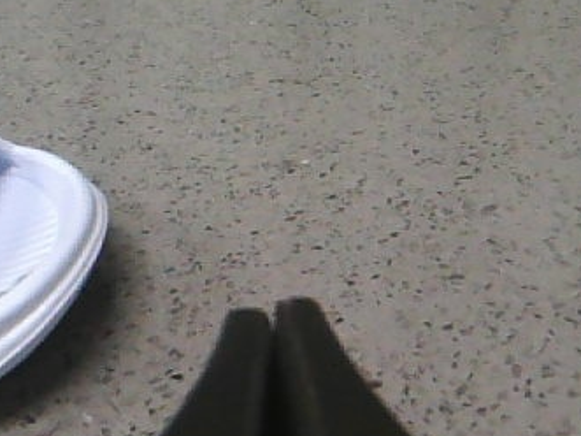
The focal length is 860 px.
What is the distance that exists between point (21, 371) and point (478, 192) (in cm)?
14.0

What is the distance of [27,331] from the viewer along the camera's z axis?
0.614 feet

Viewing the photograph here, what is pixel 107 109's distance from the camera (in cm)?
31.8

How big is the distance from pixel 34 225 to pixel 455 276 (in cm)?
11.2

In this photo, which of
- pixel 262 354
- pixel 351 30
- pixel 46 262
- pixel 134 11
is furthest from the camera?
pixel 134 11

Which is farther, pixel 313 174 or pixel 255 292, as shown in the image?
pixel 313 174

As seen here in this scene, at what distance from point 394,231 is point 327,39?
139mm

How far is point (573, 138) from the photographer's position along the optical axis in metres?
0.29

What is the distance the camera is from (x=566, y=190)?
0.26m

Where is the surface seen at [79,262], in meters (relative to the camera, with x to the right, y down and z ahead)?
(-0.049, 0.010, 0.201)

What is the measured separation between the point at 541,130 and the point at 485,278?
3.33 inches

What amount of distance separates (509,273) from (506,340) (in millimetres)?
26

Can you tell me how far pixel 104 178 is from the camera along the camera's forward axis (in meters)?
0.28

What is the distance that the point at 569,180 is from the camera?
0.27 m

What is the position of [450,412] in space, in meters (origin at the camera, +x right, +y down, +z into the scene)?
(0.035, 0.042, 0.195)

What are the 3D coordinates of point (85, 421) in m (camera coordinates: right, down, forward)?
(-0.046, 0.045, 0.197)

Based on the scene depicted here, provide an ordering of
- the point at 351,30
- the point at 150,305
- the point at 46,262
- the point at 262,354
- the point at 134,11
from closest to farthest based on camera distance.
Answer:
the point at 262,354 → the point at 46,262 → the point at 150,305 → the point at 351,30 → the point at 134,11

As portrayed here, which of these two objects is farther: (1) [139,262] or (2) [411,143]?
(2) [411,143]

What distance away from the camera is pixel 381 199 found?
0.861 ft

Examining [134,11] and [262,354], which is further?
[134,11]

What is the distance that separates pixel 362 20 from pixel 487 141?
116 mm

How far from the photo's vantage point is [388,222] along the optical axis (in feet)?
0.83

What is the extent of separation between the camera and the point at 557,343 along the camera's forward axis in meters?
0.21
